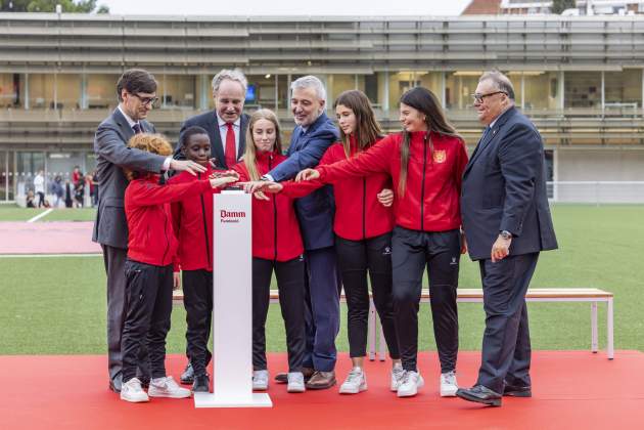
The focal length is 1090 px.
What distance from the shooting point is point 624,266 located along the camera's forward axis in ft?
59.9

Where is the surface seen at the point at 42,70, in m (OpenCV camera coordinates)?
(-15.08, -7.80, 58.56)

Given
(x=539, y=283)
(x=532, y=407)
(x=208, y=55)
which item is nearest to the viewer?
(x=532, y=407)

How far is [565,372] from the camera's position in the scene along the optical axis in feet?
27.1

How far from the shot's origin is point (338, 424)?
641 centimetres

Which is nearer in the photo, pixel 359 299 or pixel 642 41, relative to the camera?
pixel 359 299

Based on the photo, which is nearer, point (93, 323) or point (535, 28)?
point (93, 323)

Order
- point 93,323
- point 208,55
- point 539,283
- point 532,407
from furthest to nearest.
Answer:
1. point 208,55
2. point 539,283
3. point 93,323
4. point 532,407

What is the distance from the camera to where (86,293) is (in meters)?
14.5

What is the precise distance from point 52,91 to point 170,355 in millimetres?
52811

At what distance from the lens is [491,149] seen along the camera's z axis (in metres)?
7.04

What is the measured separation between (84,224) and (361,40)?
3172 centimetres

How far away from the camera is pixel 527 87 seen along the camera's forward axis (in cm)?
6128

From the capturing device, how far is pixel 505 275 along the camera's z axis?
22.9ft

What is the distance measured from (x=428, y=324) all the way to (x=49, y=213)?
31.7 m

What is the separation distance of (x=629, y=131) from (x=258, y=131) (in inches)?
2190

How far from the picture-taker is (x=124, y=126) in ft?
24.6

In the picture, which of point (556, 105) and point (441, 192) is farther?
point (556, 105)

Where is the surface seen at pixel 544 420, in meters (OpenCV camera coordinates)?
(1.34, 1.24, 6.56)

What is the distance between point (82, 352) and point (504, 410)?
4.52 meters

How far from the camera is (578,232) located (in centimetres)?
2698

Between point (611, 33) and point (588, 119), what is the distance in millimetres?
5094

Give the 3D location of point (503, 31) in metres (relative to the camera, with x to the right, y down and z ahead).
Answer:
(10.16, -10.28, 60.84)
